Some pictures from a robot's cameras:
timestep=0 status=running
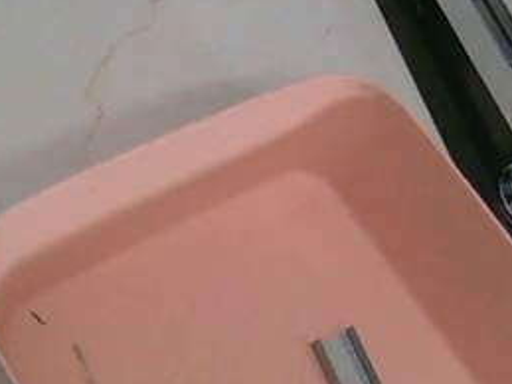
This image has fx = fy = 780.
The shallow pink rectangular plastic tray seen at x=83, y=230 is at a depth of 20.1 centimeters.
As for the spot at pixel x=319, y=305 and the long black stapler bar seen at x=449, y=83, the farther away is the long black stapler bar seen at x=449, y=83.
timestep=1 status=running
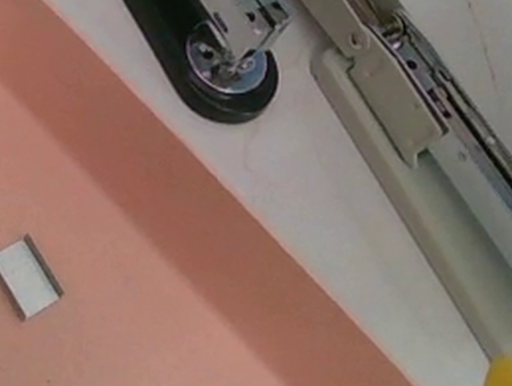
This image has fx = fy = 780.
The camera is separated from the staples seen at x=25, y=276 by 21.2 centimeters.
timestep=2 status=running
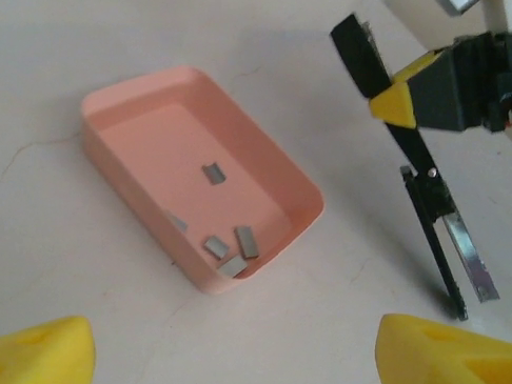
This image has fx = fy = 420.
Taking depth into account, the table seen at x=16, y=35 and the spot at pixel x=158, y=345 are 30.1 centimeters apart.
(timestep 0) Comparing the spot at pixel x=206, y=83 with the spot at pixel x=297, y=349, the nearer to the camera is the spot at pixel x=297, y=349.
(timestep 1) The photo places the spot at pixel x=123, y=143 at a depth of 21.2 centimeters.
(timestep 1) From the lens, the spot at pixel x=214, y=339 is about 23.0 centimeters away.
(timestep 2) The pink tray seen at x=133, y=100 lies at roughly 34.0 centimeters from the camera.
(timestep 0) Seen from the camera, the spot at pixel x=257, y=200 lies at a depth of 24.4 centimeters.
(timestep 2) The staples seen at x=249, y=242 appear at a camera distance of 33.5 centimeters.
